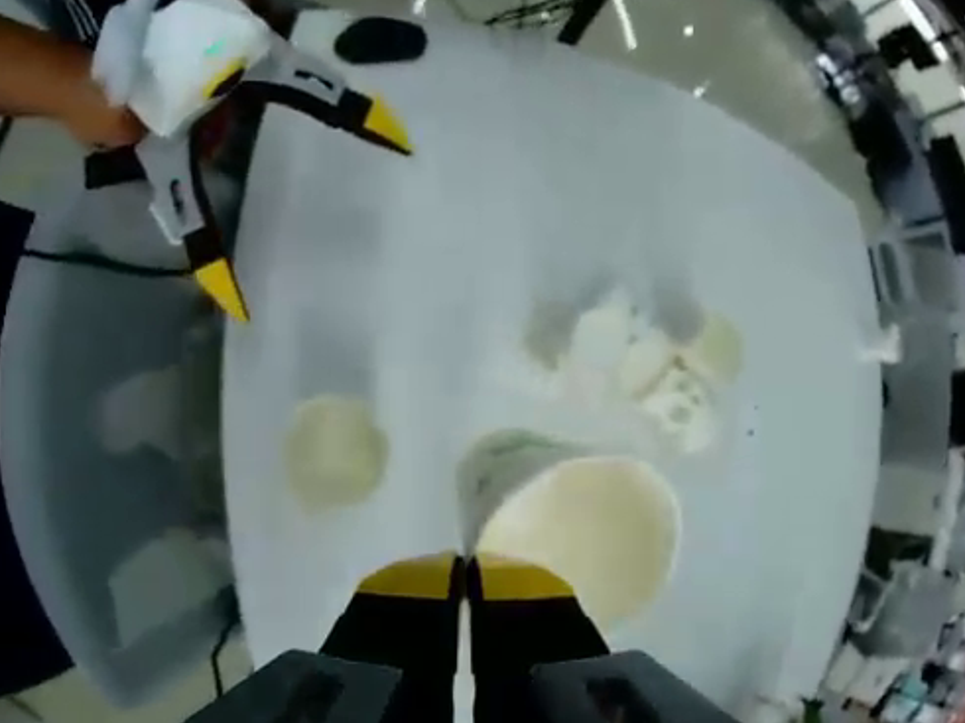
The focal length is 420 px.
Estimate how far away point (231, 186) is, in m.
0.319
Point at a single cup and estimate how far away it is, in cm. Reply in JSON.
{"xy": [337, 448], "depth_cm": 26.3}
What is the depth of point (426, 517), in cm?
34.8
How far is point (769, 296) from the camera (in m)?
0.471
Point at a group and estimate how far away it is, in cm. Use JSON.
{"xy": [646, 355], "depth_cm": 33.8}
